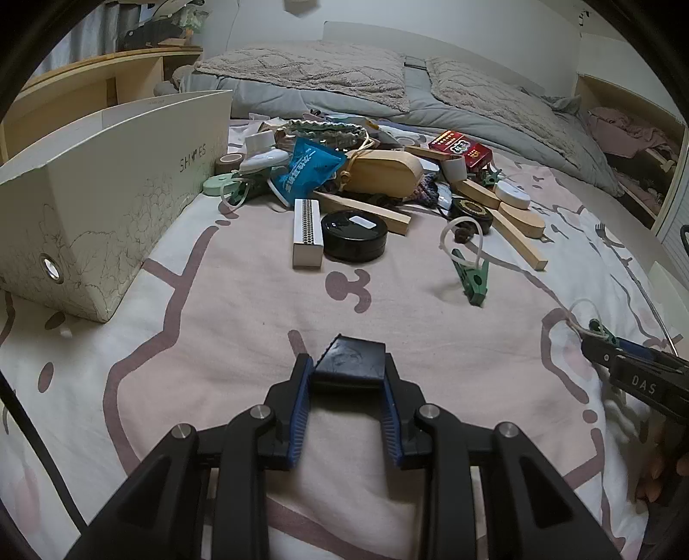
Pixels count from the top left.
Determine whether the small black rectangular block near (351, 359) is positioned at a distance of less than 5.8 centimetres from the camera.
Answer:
No.
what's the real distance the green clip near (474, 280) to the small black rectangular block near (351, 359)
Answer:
11.2 centimetres.
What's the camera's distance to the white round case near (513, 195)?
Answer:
26.8 centimetres.
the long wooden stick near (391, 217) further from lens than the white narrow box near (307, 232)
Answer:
Yes.
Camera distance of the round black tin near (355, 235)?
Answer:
17.5 centimetres.
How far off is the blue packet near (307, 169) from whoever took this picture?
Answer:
20.8 centimetres.
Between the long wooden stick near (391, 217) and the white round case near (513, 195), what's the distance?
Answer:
19.4 centimetres.
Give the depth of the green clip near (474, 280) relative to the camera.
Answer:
16.4 centimetres.
